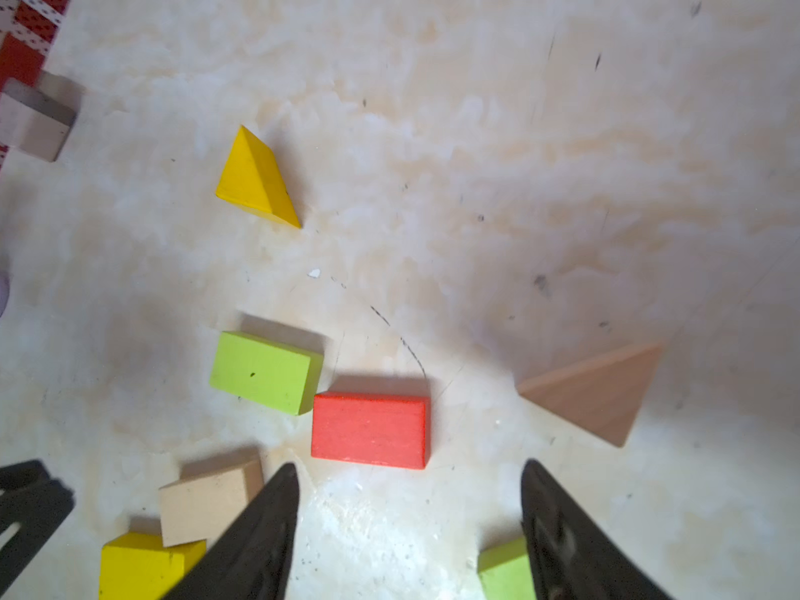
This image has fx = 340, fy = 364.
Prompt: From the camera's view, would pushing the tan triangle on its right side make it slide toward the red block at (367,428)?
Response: Yes

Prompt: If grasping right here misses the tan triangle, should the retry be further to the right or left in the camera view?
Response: Right

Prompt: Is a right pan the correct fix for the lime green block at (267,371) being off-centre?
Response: No

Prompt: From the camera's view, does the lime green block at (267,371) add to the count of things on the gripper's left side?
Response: Yes

